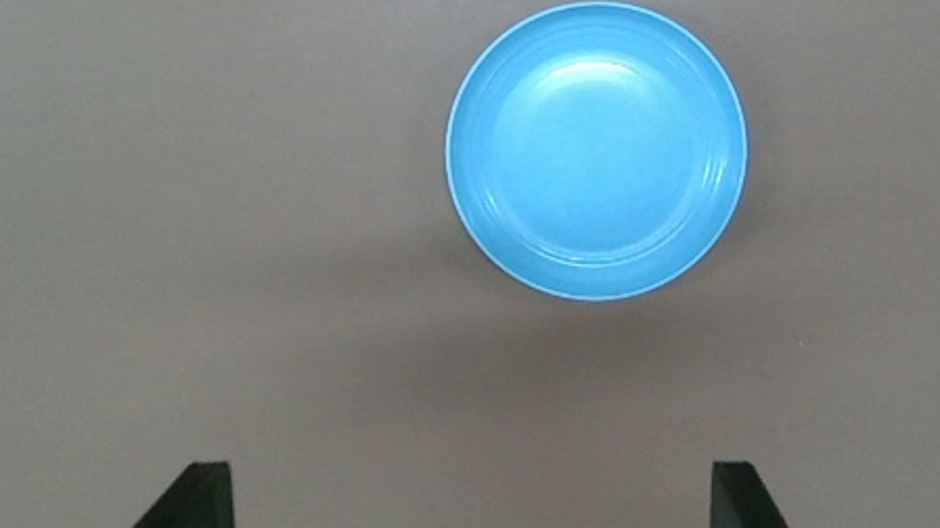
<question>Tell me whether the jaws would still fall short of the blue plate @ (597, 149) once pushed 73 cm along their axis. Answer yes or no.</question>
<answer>no</answer>
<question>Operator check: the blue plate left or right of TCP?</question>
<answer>right</answer>
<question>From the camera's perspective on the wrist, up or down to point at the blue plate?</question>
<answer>up</answer>
